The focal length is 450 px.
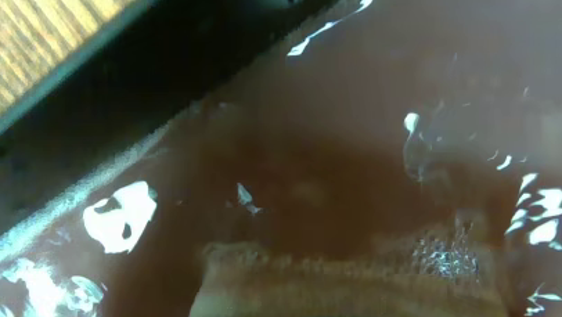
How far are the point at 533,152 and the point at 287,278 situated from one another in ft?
0.162

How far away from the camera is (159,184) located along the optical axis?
3.40 inches

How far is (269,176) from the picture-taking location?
0.268 feet

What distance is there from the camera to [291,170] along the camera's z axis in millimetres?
81

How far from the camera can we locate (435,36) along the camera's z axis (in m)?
0.075

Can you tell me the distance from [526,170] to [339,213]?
35 mm

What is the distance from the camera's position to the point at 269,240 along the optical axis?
8.3 cm

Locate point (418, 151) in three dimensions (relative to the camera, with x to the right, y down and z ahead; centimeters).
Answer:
(2.4, -0.1, 7.8)

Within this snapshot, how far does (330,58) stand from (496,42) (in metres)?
0.028

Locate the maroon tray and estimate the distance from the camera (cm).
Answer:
[483,67], 7.6 cm

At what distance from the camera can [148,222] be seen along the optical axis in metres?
0.088

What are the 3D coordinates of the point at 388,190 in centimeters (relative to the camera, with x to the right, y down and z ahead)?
(1.9, 0.6, 7.8)

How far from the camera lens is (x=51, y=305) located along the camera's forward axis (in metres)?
0.096

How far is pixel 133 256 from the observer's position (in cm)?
9.1

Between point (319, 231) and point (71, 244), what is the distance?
0.050m
